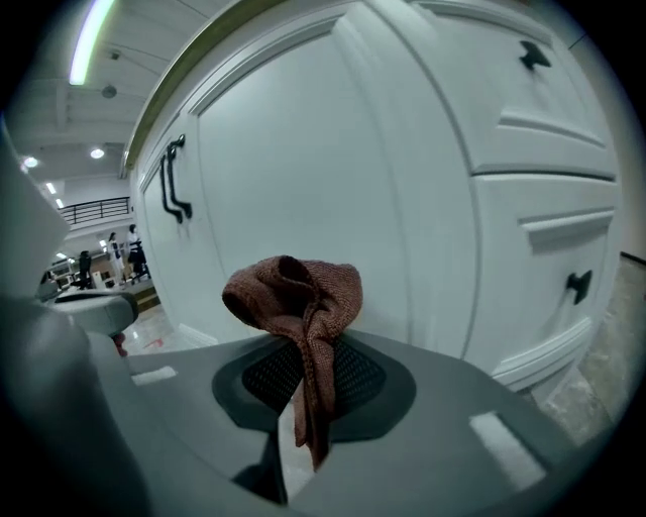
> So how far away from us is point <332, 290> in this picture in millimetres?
92 millimeters
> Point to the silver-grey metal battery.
not in this picture
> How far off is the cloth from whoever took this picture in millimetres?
93 millimeters
